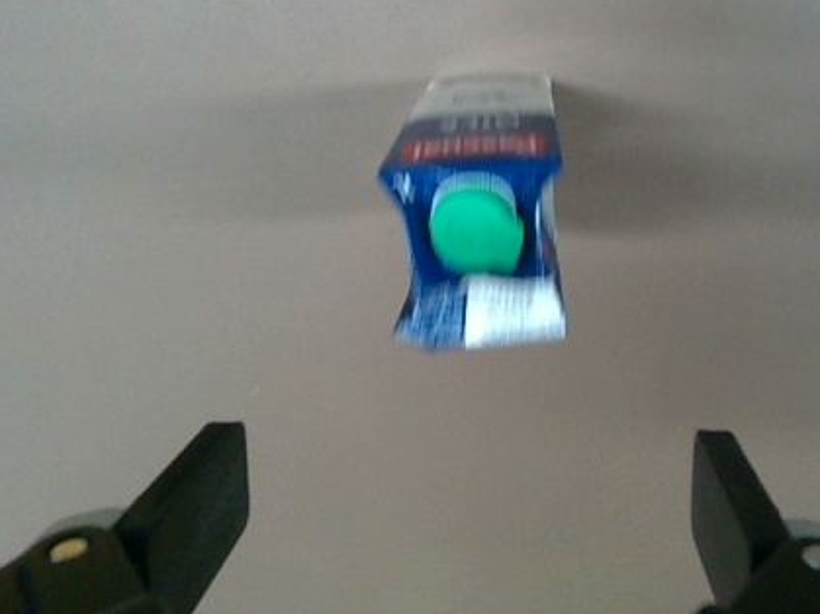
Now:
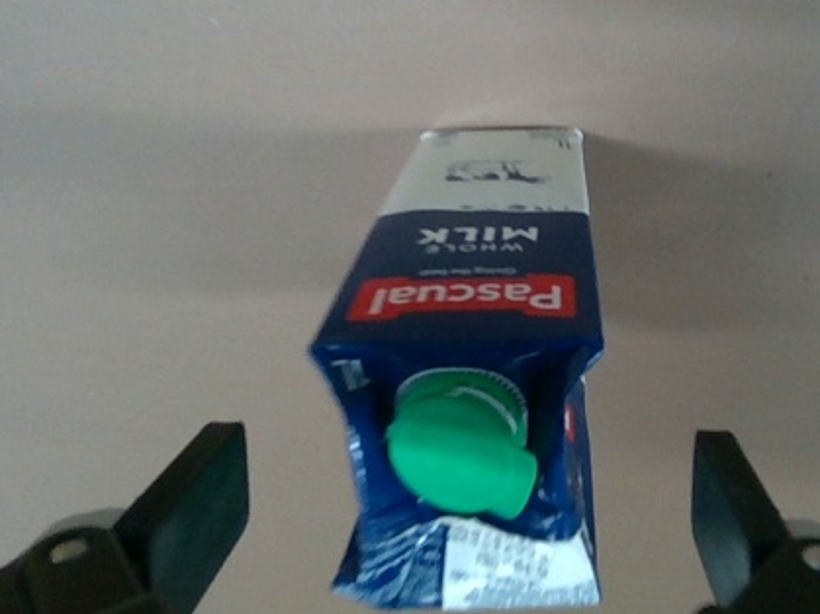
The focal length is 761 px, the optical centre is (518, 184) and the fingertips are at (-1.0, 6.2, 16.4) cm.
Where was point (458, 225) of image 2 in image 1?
[465, 117]
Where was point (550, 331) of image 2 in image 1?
[529, 159]
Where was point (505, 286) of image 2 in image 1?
[499, 144]
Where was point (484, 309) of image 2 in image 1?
[486, 153]
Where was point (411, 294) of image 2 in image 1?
[439, 146]
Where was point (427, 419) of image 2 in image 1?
[454, 209]
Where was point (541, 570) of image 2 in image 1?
[527, 305]
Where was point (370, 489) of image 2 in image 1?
[418, 263]
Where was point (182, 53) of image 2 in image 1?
[244, 27]
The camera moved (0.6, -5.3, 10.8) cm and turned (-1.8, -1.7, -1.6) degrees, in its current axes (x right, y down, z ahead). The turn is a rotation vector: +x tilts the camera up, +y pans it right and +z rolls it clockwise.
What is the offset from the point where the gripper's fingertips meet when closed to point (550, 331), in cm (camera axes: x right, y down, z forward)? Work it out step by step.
Same point in image 1: (529, 159)
Lens distortion: small
Without the rotation = (529, 159) rotated by (1.8, 1.7, 1.6) degrees = (553, 136)
Shift in y = 136 - 331 = -195 px
Pixels from centre = 136 - 184 = -48 px
Depth = (focal length · move down - pixels from centre · move ahead) / shift = (761 · (-5.3) - (-48) · 10.8) / (-195) = (-4033.3 - (-518.4)) / (-195) = -3514.9 / (-195) = 18.0 cm
Right of the camera = (x - centre x) · depth / focal length = (550 - 518) · 18.0 / 761 = 0.8 cm
Down from the camera = (y - centre y) · depth / focal length = (331 - 184) · 18.0 / 761 = 3.5 cm
From the fingertips = (right, down, depth) - fingertips = (0.8, 3.5, 18.0) - (-1.0, 6.2, 16.4) = (1.8, -2.7, 1.6) cm
If I closed now, would that point be between the fingertips? no
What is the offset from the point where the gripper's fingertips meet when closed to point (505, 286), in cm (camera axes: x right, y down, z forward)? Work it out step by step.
Same point in image 1: (499, 144)
Lens distortion: small
Without the rotation = (499, 144) rotated by (1.8, 1.7, 1.6) degrees = (523, 120)
Shift in y = 120 - 286 = -166 px
Pixels from centre = 120 - 184 = -64 px
Depth = (focal length · move down - pixels from centre · move ahead) / shift = (761 · (-5.3) - (-64) · 10.8) / (-166) = (-4033.3 - (-691.2)) / (-166) = -3342.1 / (-166) = 20.1 cm
Right of the camera = (x - centre x) · depth / focal length = (505 - 518) · 20.1 / 761 = -0.3 cm
Down from the camera = (y - centre y) · depth / focal length = (286 - 184) · 20.1 / 761 = 2.7 cm
From the fingertips = (right, down, depth) - fingertips = (-0.3, 2.7, 20.1) - (-1.0, 6.2, 16.4) = (0.7, -3.5, 3.7) cm
If I closed now, would that point be between the fingertips? no
